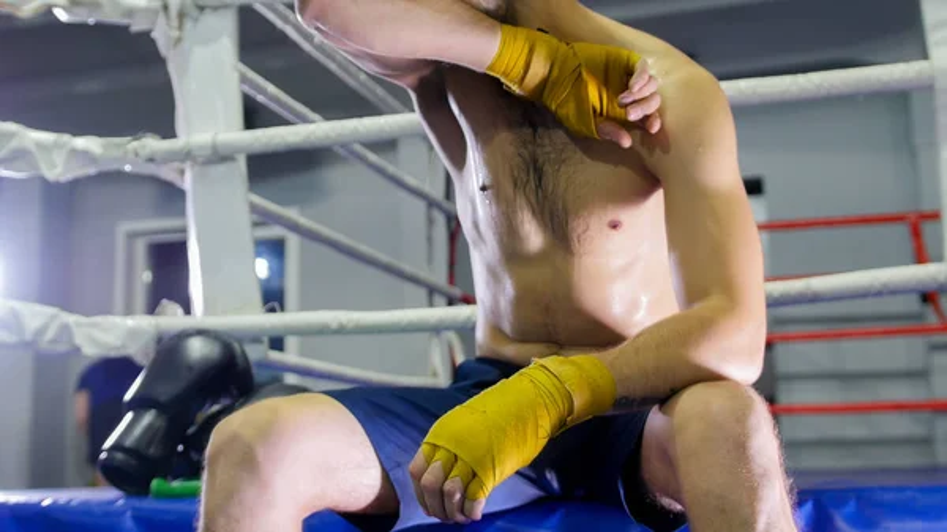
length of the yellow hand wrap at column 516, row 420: 0.21 m
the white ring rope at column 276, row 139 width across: 0.04 m
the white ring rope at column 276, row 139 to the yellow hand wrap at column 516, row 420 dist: 0.89 m
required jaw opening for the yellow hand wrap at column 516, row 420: 0.08 m
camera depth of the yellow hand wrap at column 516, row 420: 1.42 m
